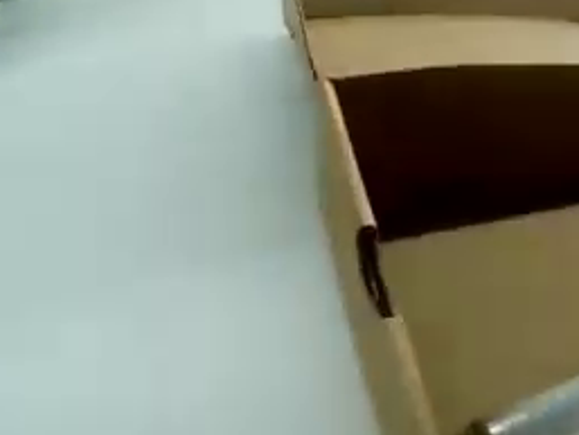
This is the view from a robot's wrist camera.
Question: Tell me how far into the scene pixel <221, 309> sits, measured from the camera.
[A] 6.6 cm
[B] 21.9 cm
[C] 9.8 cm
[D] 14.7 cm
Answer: B

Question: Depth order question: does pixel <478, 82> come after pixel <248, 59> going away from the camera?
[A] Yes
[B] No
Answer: B

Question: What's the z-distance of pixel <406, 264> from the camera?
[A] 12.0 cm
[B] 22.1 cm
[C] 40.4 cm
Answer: B

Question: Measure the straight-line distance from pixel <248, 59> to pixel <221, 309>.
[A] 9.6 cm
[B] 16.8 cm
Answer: B

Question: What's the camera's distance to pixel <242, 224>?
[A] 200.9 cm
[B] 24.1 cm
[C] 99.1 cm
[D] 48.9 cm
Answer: B

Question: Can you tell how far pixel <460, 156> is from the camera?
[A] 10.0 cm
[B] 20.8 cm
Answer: B

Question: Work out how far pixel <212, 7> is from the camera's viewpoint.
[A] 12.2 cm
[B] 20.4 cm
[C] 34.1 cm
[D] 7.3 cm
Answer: C

